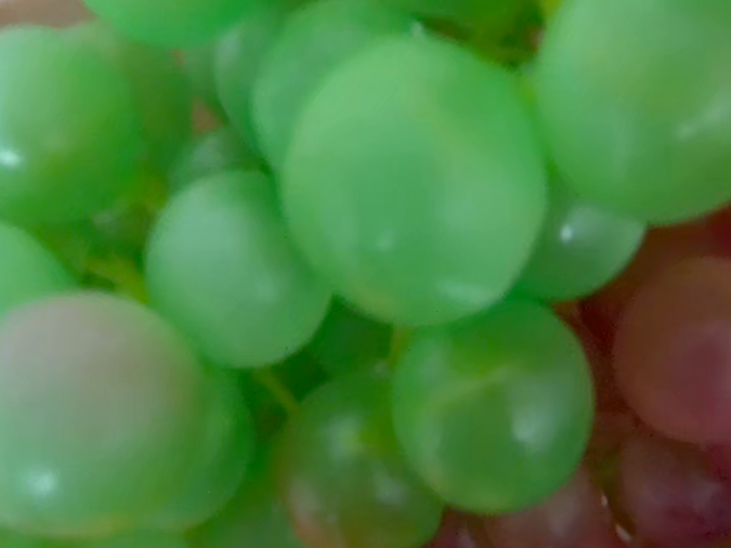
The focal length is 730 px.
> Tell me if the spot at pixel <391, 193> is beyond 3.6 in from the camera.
no
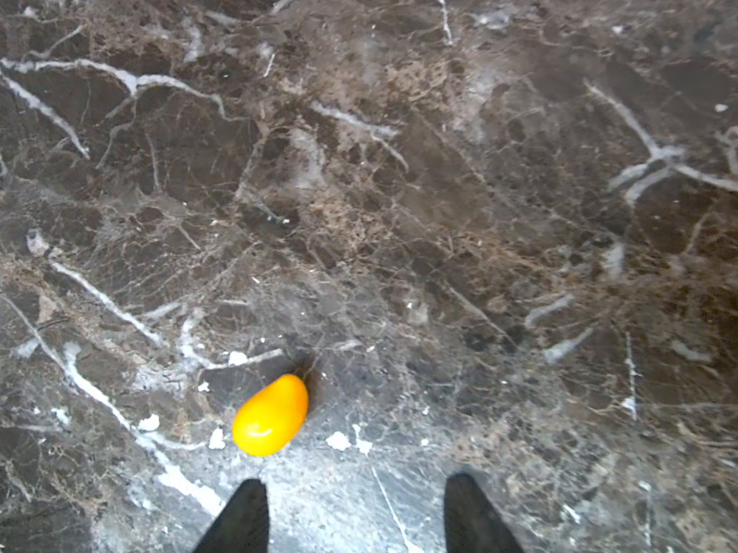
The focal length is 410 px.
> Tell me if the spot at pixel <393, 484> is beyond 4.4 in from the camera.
yes
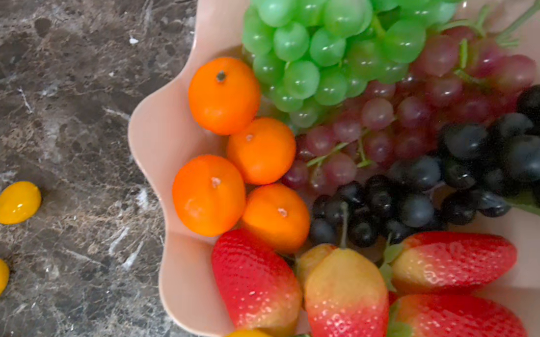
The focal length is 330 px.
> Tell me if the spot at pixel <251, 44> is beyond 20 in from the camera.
no
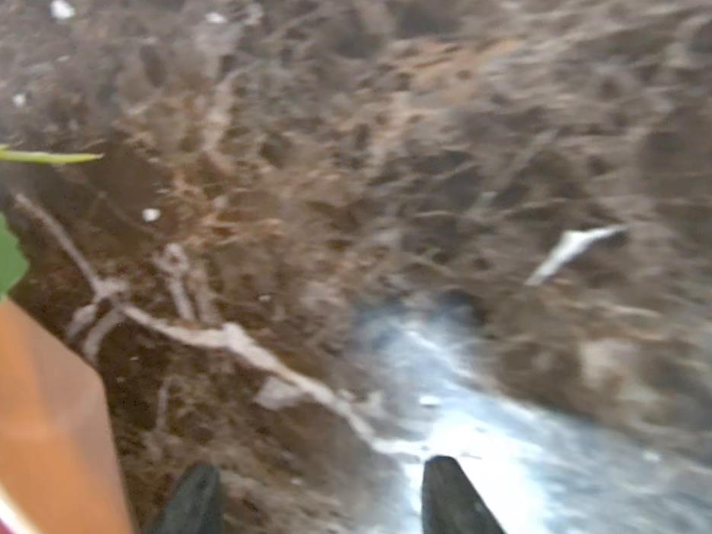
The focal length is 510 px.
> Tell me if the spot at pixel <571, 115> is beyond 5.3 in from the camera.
no
